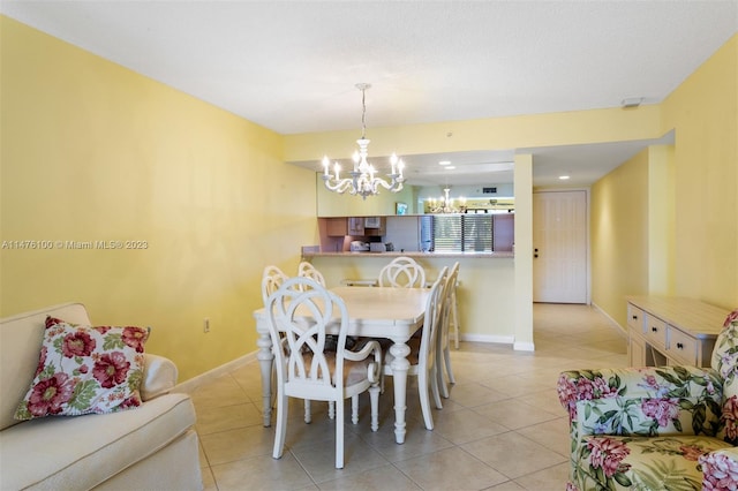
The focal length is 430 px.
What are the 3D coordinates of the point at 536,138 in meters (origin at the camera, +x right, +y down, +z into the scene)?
(1.60, -1.02, 4.09)

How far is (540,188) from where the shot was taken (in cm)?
752

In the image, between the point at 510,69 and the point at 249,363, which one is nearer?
the point at 510,69

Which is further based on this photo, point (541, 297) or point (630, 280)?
point (541, 297)

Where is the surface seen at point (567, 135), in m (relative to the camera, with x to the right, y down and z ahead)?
(1.85, -1.03, 4.00)

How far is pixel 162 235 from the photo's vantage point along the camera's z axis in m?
3.17

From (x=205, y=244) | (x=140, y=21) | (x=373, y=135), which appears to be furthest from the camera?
(x=373, y=135)

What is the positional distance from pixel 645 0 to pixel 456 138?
2.25 m

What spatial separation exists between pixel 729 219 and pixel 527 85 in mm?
1597

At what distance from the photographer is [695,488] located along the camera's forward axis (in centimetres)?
126

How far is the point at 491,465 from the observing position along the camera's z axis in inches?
88.1

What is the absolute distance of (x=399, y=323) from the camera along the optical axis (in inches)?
94.2

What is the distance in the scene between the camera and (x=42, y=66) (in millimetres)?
2373

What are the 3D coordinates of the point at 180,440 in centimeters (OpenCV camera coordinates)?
(-86, 89, 196)

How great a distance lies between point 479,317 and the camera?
16.0 ft

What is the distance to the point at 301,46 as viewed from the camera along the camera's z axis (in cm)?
260

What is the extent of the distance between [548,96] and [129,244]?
3.39m

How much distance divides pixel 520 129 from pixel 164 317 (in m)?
3.53

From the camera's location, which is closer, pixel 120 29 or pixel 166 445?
pixel 166 445

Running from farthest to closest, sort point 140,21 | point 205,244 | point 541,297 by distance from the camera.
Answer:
point 541,297
point 205,244
point 140,21

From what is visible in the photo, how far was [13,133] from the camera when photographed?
2225 mm

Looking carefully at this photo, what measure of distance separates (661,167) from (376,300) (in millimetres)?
3017

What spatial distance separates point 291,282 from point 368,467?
1037 millimetres
